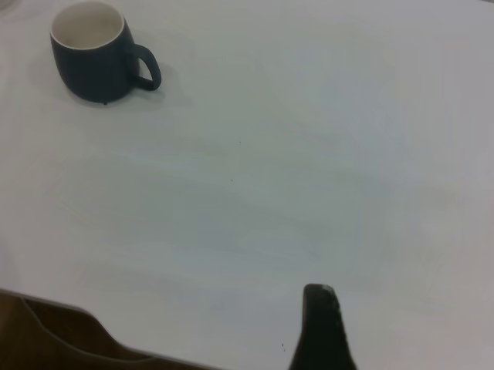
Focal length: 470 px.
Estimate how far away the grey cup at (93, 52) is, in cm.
53.5
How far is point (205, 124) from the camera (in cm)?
56.9
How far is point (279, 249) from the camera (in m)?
0.492
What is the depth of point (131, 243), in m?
0.491
